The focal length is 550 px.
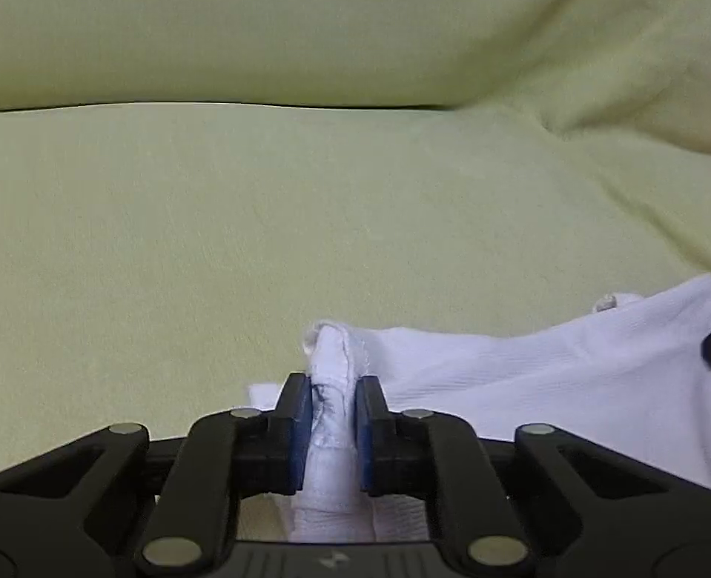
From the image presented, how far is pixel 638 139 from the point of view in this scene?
0.653 m

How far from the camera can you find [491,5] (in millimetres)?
500

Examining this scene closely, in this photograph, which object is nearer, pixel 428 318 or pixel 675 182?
pixel 428 318

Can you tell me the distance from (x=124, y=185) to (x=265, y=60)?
20.3 cm

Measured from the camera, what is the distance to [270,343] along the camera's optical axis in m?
0.268

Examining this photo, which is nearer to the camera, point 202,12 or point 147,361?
point 147,361

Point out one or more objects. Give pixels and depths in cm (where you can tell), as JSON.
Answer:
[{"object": "white garment", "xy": [558, 392]}, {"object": "sofa", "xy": [113, 237], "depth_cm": 31.3}]

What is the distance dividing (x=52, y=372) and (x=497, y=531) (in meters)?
0.225

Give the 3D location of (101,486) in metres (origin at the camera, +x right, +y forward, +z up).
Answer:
(-0.037, 0.073, -0.030)

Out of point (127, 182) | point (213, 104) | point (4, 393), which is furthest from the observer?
point (213, 104)

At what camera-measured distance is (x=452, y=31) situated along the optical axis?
510 mm

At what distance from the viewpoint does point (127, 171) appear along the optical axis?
37.6cm

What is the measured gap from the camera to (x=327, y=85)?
0.516 metres

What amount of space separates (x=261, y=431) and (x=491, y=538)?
0.183 feet

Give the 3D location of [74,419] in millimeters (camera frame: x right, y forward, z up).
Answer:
(-119, 210, -57)

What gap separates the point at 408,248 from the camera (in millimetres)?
358

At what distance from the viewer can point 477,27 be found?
0.512 metres

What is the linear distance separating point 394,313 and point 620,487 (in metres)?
0.225
